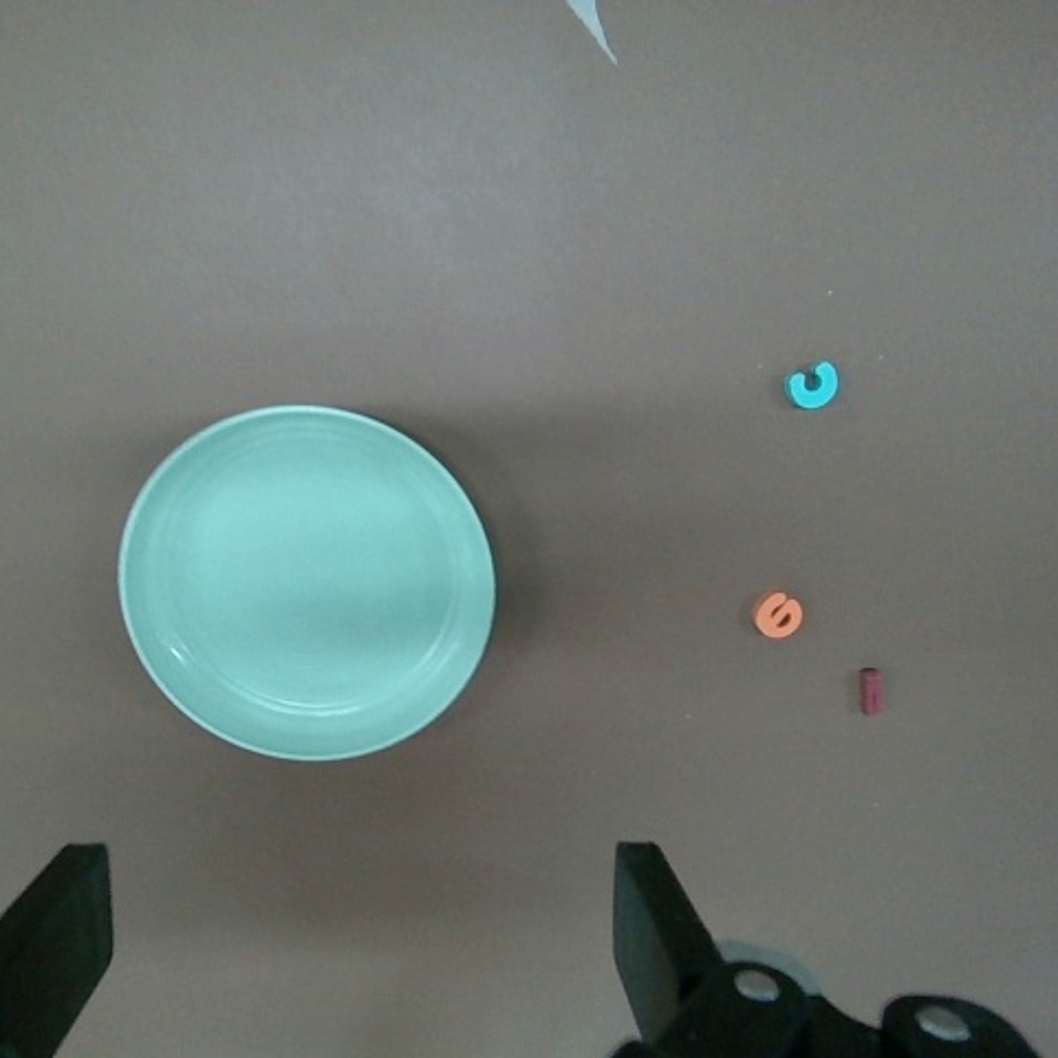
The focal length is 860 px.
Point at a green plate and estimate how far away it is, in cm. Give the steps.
Location: (307, 574)
Endpoints: (120, 583), (492, 583)
Size in the image = 492 - 120 = 372 px
True size ~ 19.5 cm
Depth = focal length * true size / size in the image = 860 * 19.5 / 372 = 45.1 cm
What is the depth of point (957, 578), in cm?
47.4
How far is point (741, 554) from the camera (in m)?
0.471
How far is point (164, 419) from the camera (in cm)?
45.1
